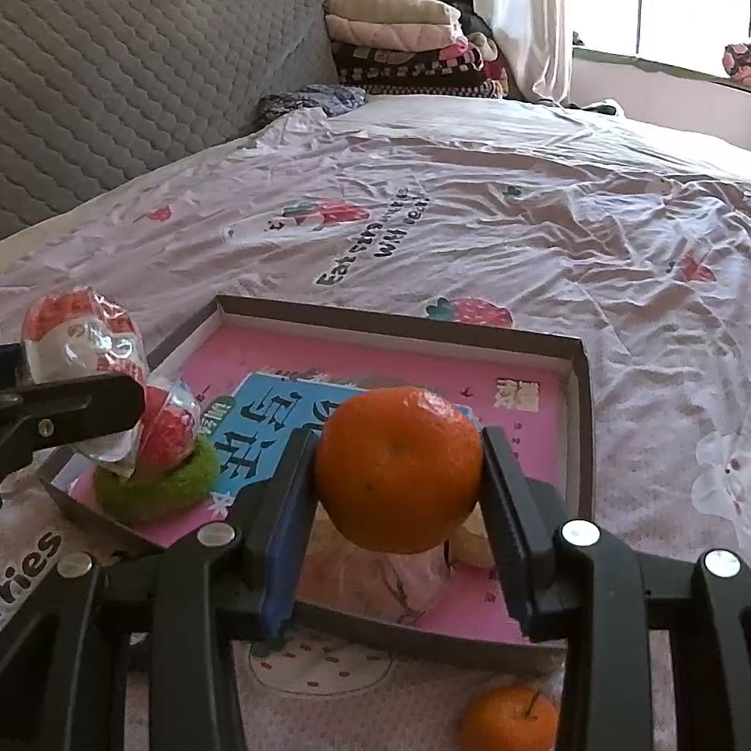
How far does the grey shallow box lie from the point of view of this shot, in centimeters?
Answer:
Around 35.4 centimeters
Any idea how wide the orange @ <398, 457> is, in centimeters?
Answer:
Around 3.7 centimeters
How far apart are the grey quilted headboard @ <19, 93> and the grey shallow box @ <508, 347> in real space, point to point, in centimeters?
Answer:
Around 88.5 centimeters
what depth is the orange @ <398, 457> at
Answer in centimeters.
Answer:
Around 9.9 centimeters
